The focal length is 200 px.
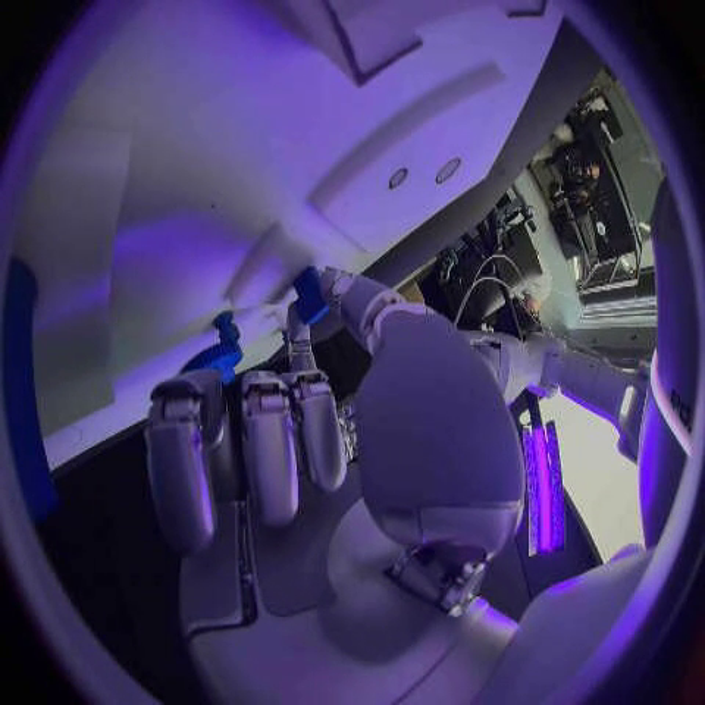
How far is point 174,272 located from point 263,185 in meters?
0.045

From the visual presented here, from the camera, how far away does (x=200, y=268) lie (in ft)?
0.224

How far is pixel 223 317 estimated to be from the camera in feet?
0.372

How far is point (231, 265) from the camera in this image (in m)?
0.082

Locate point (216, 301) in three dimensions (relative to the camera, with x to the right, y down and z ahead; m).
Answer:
(-0.075, -0.023, 0.097)

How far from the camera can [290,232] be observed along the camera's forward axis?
8.9cm

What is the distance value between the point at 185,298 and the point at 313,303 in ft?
0.246

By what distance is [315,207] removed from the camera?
0.084m

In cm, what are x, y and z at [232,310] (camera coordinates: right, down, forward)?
(-7.8, -2.2, 12.0)

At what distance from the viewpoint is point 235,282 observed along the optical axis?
0.095 metres

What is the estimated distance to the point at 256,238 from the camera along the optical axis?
7.9 cm

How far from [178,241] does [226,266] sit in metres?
0.031

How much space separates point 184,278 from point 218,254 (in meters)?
0.017

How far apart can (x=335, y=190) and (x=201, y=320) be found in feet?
0.317

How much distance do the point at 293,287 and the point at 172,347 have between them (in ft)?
0.297

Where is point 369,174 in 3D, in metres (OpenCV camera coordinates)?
(0.010, -0.065, 0.076)

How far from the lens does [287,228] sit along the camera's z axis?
0.279 ft

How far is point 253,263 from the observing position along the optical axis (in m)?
0.090
